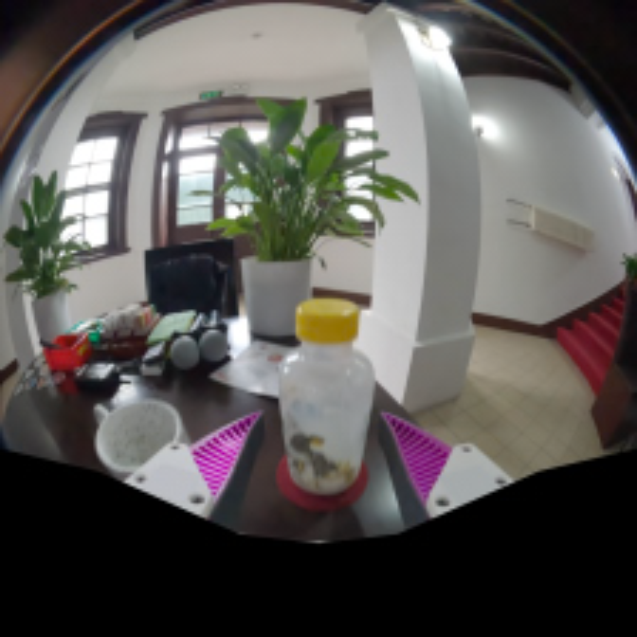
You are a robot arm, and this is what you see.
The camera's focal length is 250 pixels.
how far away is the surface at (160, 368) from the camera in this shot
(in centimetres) 35.8 cm
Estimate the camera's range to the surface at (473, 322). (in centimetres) 261.3 cm
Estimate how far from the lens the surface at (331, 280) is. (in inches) 133.3 in
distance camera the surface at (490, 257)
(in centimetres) 231.0 cm
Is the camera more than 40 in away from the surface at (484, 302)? yes
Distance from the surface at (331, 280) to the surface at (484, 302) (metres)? 2.050 m
